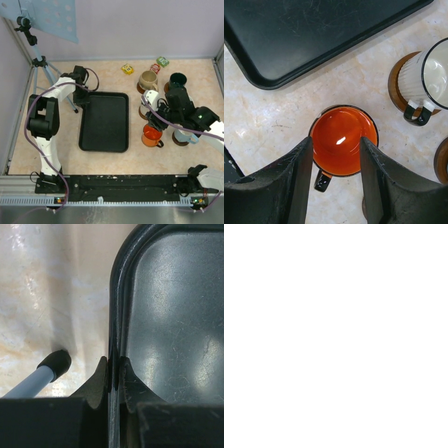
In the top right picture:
[request] Q: lateral offset of the coaster at (393, 86) from the end effector's fingertips. Give it in cm. A rough figure will do. Don't use digits.
[reply] right nine centimetres
[request] What's the camera depth reading for the coaster at (393, 86)? Give it in cm. A rough figure will do. Don't use digits.
[reply] thirty-three centimetres
[request] What is the fingertip distance to the orange cup at (343, 140)? Give it in cm. A rough figure will do. Don't use digits.
[reply] eighteen centimetres
